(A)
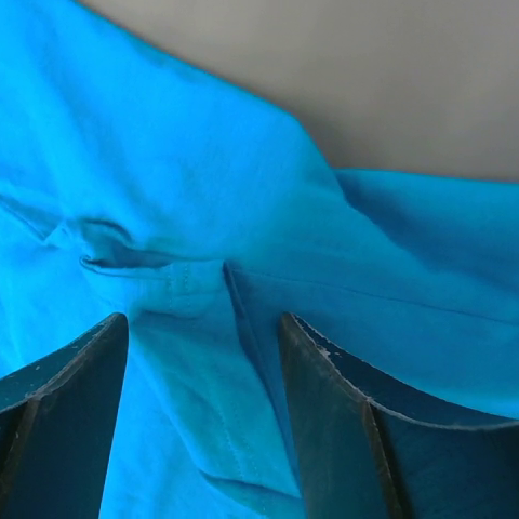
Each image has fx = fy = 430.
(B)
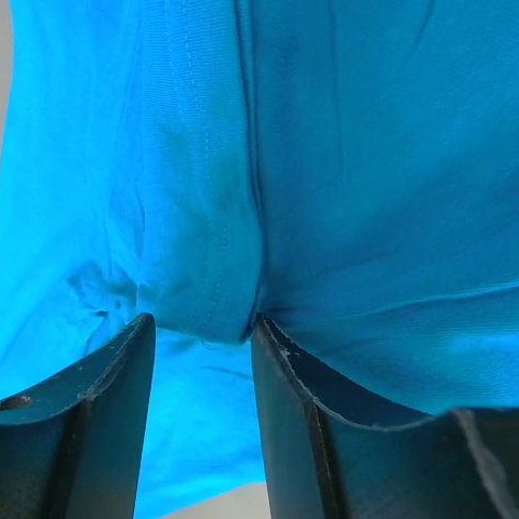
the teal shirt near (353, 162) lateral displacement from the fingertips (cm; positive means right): 4.1
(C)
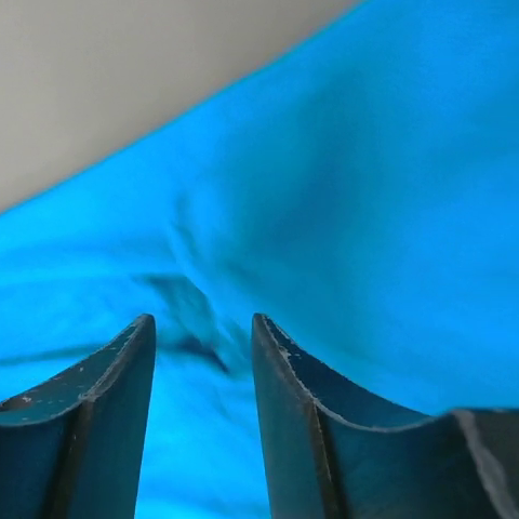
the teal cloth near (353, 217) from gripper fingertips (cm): 6.8
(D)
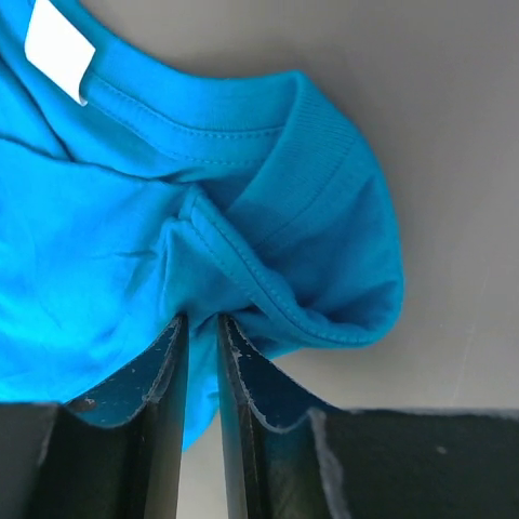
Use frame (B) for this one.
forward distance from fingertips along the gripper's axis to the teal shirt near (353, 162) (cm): 1.2
